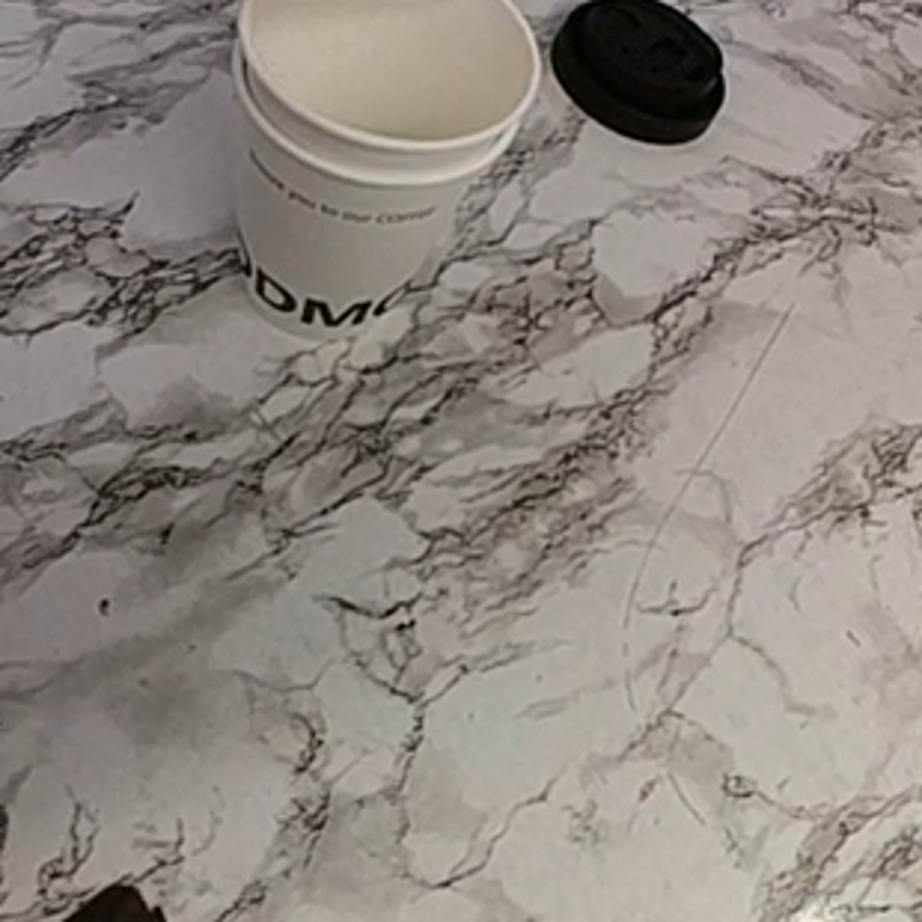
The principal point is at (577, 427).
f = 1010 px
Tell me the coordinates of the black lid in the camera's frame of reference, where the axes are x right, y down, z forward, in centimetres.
(2.8, -17.7, 46.1)
